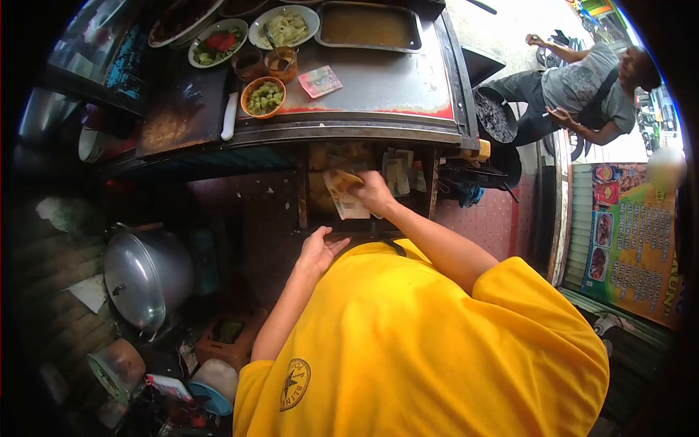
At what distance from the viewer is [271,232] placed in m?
1.234

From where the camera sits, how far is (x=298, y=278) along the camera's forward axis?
445 millimetres

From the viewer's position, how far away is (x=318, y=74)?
0.397 meters

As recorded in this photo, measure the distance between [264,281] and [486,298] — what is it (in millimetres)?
1195

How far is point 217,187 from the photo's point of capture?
1.176 m

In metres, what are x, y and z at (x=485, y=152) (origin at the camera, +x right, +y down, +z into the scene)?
(0.350, -0.185, 0.482)

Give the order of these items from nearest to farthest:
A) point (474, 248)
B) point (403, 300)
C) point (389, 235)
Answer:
point (403, 300) → point (474, 248) → point (389, 235)

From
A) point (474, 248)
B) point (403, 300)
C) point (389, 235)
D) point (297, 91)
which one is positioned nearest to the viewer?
point (403, 300)

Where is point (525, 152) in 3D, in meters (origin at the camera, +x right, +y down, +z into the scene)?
(1.471, -0.598, 1.385)

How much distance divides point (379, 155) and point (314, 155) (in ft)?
0.578

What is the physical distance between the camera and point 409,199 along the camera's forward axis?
0.638m

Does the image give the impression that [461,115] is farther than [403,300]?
Yes

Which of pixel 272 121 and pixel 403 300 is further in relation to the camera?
pixel 272 121

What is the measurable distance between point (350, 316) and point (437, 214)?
1255 millimetres

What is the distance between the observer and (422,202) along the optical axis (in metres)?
0.612

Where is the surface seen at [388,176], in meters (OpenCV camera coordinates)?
(0.104, -0.129, 0.591)

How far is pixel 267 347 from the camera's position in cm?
34.5

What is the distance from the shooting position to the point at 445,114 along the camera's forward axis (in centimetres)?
44.6

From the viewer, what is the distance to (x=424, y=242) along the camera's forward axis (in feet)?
1.328

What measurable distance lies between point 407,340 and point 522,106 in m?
2.281

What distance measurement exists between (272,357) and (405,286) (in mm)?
266

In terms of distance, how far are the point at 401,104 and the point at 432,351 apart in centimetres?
46.2
